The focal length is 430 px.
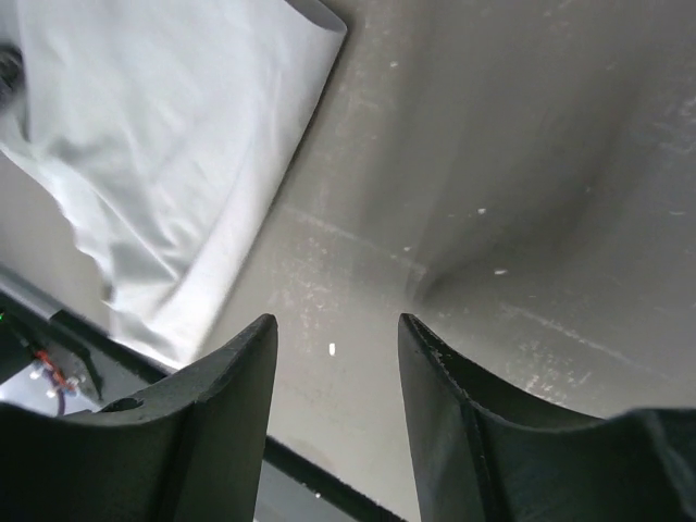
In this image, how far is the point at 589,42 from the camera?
88mm

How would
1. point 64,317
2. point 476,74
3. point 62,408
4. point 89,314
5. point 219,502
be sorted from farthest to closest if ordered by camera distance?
point 62,408 → point 64,317 → point 89,314 → point 476,74 → point 219,502

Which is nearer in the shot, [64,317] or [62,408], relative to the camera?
[64,317]

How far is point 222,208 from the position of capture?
0.175 meters

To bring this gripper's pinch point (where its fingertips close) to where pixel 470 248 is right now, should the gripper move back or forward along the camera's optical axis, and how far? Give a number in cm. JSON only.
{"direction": "back", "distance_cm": 2.0}

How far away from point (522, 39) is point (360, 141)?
0.050m

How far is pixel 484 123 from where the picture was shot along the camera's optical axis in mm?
107

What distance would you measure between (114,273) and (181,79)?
0.158 metres

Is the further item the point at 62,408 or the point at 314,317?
the point at 62,408

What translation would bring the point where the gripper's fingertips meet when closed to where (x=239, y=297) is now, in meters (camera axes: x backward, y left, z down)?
(-0.057, 0.048, -0.004)

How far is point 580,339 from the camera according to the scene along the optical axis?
128mm

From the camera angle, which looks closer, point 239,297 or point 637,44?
point 637,44

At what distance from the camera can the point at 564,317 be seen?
0.126 meters

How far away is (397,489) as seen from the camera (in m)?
0.236

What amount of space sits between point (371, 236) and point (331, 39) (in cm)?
6.1

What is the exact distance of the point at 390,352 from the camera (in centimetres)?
17.4

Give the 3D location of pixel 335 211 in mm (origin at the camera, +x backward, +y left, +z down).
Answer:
(-147, 4, -18)

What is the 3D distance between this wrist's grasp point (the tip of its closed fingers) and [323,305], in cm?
3.0

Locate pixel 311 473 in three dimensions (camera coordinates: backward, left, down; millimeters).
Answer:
(-296, 25, 146)

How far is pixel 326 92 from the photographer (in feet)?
0.405

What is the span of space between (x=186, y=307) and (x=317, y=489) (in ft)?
0.527

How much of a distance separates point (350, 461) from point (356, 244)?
153 mm

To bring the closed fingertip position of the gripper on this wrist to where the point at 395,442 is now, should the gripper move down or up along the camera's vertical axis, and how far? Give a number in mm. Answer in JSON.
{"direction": "down", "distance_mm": 67}

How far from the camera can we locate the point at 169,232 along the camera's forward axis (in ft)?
0.672

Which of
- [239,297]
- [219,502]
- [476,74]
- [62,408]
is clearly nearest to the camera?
[219,502]

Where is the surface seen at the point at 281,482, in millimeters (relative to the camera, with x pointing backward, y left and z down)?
(-312, 49, 160)
